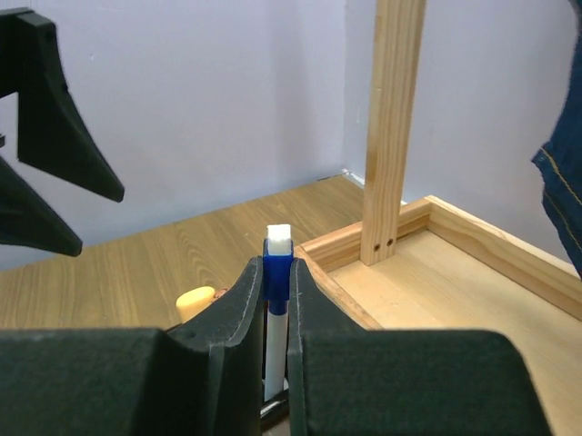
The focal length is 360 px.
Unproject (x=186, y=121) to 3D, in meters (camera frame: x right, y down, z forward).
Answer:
(-0.170, -0.157, 0.567)

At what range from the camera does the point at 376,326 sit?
0.319m

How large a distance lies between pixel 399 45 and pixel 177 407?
0.357 meters

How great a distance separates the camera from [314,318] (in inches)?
3.36

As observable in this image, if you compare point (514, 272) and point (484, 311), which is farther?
point (514, 272)

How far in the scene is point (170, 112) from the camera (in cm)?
54.9

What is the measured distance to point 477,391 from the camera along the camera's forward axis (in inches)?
1.21

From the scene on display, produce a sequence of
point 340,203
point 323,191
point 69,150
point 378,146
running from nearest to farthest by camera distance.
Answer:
point 69,150, point 378,146, point 340,203, point 323,191

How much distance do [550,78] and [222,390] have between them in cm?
44.9

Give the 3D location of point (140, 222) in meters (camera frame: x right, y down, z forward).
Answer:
(-0.261, 0.004, 0.607)

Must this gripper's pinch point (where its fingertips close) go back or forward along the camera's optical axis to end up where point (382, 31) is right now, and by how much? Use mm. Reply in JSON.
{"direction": "forward", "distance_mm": 170}

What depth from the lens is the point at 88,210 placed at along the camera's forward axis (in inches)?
22.05

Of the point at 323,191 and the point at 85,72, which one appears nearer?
the point at 85,72

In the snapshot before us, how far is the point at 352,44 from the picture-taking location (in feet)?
2.035

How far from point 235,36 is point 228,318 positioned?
55.5 cm

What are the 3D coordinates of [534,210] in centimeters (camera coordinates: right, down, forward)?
(28.6, -1.2, 42.0)

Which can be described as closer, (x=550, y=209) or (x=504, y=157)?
(x=550, y=209)

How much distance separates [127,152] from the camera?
54.7cm

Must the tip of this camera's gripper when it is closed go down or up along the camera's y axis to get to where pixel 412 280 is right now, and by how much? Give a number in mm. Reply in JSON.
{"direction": "down", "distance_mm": 54}

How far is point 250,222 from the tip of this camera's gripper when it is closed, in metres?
0.428

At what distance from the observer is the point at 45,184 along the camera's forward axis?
1.688ft

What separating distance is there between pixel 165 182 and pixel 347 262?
337 mm

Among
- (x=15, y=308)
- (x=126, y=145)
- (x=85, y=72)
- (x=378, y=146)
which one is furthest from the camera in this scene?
(x=126, y=145)

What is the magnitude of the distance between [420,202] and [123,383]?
504 mm

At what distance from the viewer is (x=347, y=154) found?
28.94 inches

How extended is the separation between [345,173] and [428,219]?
0.280 metres

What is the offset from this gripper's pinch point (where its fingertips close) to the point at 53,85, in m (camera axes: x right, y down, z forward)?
(-0.149, -0.106, 0.079)
